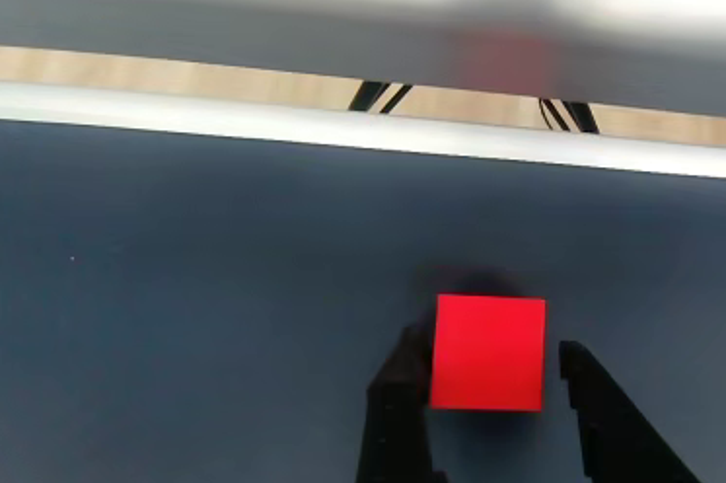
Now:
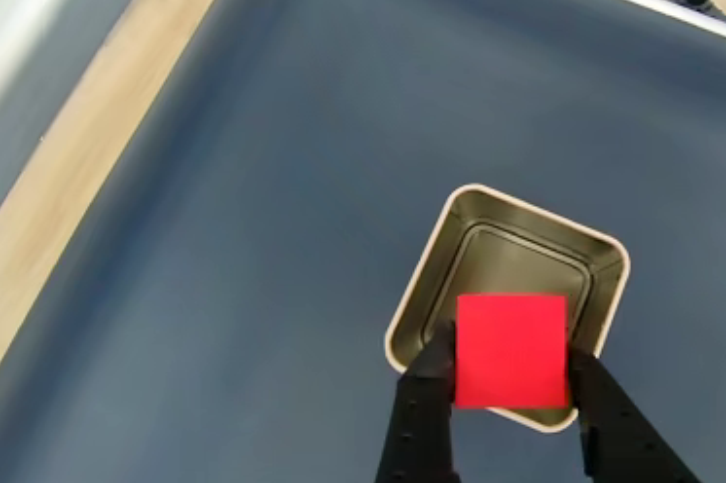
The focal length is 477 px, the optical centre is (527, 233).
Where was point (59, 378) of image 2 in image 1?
out of view
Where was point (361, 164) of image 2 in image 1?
out of view
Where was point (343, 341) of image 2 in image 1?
out of view
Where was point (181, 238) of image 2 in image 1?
out of view
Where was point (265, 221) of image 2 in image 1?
out of view
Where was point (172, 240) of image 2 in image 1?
out of view
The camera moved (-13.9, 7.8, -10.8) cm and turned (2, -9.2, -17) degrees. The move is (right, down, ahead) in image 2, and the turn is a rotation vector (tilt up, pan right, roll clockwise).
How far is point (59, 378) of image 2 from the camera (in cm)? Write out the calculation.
Same point in image 1: out of view, so can't triangulate
Depth by eye ≈ 20.5 cm
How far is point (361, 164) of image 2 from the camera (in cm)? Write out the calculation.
Same point in image 1: out of view, so can't triangulate
Depth by eye ≈ 23.7 cm
